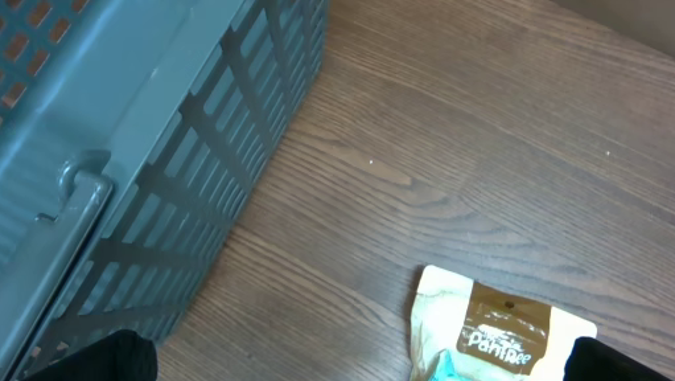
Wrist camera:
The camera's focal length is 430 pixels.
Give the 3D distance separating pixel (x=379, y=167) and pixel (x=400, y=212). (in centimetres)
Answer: Roughly 4.9cm in a straight line.
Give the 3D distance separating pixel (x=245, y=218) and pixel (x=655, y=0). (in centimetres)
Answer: Roughly 45.1cm in a straight line.
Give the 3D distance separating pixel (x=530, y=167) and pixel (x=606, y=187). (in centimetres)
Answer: Roughly 7.8cm in a straight line.
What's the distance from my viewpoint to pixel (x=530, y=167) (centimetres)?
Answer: About 42.1cm.
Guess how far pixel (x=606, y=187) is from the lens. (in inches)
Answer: Approximately 16.3in.
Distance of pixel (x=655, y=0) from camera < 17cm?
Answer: no
